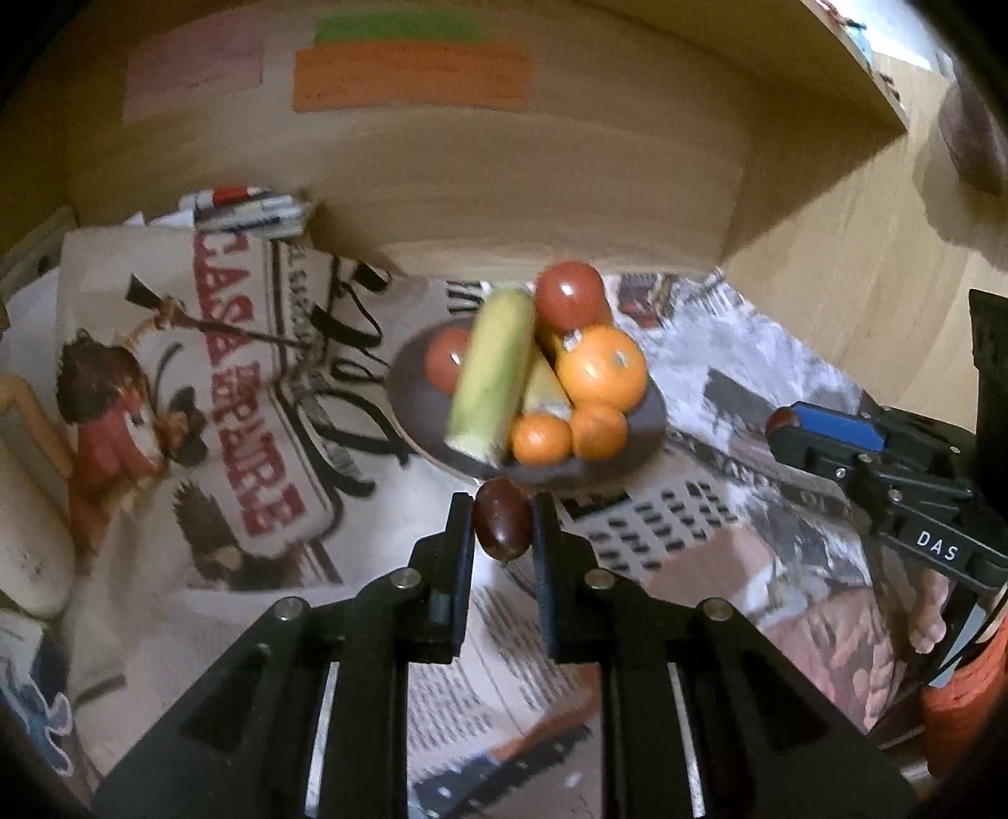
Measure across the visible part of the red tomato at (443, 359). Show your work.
Actual size ≈ 4.3 cm
Endpoints: (436, 388), (453, 326)
Apparent size = √((453 - 436)² + (388 - 326)²) = 64 px
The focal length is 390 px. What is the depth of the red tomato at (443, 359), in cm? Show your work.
Distance = focal length · actual size / apparent size = 390 · 4.3 / 64 = 26.2 cm
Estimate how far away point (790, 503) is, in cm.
21.8
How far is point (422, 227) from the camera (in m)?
0.333
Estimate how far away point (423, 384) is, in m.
0.262
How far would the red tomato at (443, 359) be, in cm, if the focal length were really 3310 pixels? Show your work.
Distance = focal length · actual size / apparent size = 3310 · 4.3 / 64 = 222.4 cm
